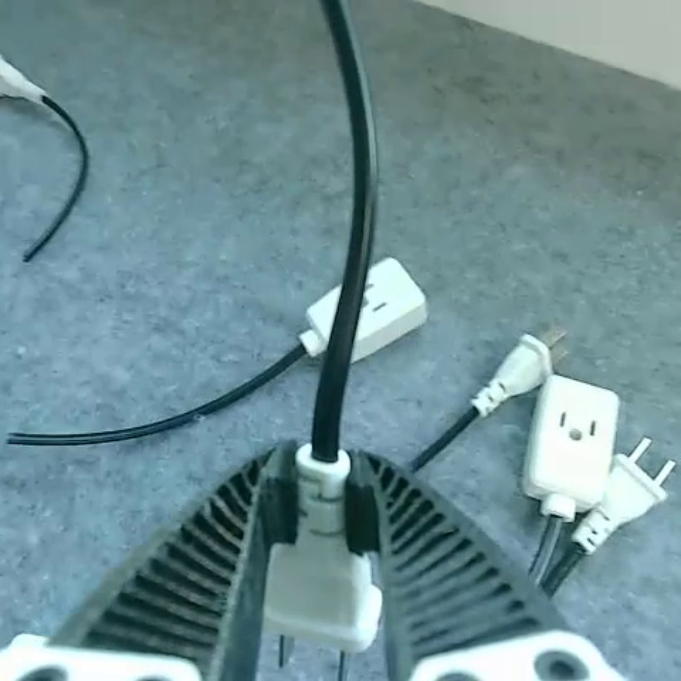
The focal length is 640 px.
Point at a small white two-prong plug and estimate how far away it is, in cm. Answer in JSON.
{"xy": [529, 362], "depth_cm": 26.8}
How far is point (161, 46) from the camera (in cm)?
40.1
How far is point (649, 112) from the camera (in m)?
0.37
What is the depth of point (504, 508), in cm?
25.6
